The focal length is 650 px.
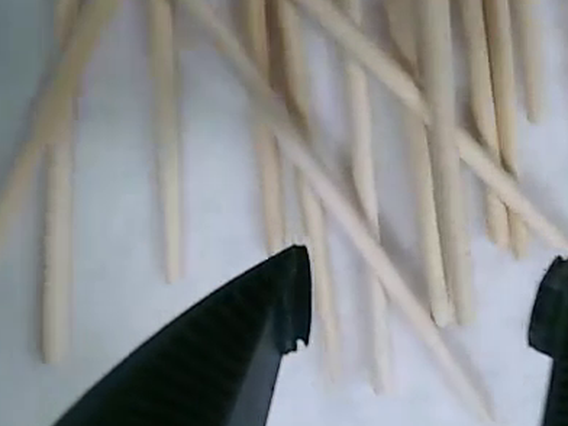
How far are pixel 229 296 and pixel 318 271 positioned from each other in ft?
0.195

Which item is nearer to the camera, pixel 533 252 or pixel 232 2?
pixel 232 2

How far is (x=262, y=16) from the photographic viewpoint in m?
0.152

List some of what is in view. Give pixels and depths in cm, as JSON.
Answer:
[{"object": "chopsticks", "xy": [432, 60], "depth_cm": 15.7}]

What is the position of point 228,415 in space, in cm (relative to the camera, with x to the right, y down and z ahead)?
(-0.7, 2.8, 9.2)

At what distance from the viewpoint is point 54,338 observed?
0.579 ft

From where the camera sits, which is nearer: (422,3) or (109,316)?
(422,3)

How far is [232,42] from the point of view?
0.155m

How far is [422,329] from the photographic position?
0.183 metres

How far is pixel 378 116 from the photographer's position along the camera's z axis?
6.41 inches

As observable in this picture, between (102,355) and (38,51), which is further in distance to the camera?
(102,355)

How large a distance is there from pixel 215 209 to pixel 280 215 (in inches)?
0.65

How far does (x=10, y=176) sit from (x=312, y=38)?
79 mm

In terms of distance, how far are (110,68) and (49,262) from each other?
51 mm

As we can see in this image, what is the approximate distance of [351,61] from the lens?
158mm

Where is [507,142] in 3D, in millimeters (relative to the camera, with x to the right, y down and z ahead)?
(59, -18, 167)

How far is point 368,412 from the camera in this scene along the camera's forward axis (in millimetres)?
190

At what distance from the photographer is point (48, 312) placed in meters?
0.174
